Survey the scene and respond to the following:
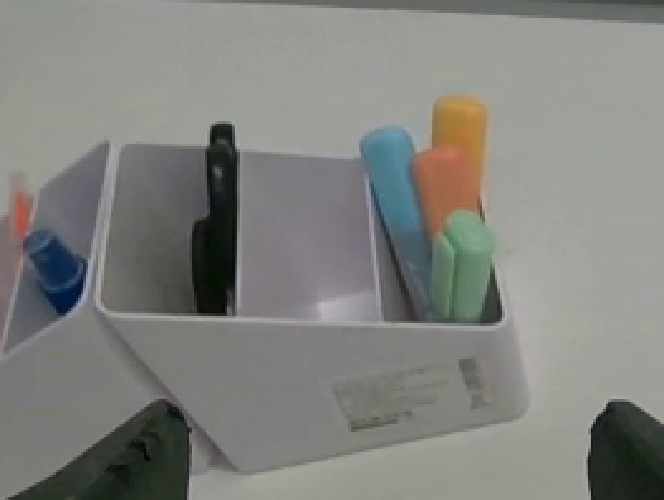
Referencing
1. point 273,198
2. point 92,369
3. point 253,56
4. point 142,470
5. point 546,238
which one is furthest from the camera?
point 253,56

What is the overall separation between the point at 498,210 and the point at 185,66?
26.8 cm

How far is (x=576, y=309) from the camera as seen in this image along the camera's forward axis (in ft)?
1.54

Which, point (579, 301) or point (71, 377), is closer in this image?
point (71, 377)

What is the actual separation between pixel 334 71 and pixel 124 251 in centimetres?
27.1

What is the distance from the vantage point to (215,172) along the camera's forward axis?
15.72 inches

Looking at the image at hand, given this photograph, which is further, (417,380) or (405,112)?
(405,112)

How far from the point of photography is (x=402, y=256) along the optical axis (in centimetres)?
43.1

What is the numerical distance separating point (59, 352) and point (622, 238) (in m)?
0.27

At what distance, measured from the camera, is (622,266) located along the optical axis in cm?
47.7

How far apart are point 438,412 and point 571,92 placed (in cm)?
22.7

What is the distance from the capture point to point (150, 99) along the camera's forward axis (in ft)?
2.21

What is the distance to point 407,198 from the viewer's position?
424 millimetres

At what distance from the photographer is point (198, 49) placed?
0.69 metres

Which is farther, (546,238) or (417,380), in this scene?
(546,238)

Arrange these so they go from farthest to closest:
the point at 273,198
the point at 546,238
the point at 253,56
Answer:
the point at 253,56 > the point at 546,238 > the point at 273,198

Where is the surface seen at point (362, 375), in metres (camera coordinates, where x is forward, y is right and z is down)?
(0.406, 0.013, 0.051)

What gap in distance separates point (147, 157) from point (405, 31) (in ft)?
0.86

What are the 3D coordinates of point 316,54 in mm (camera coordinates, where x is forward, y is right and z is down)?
(652, -9, -127)

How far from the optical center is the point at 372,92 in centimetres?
61.2

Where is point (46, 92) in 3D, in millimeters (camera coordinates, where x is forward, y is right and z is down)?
(713, -199, -110)

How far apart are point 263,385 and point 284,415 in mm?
27

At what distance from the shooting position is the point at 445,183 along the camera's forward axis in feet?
1.35
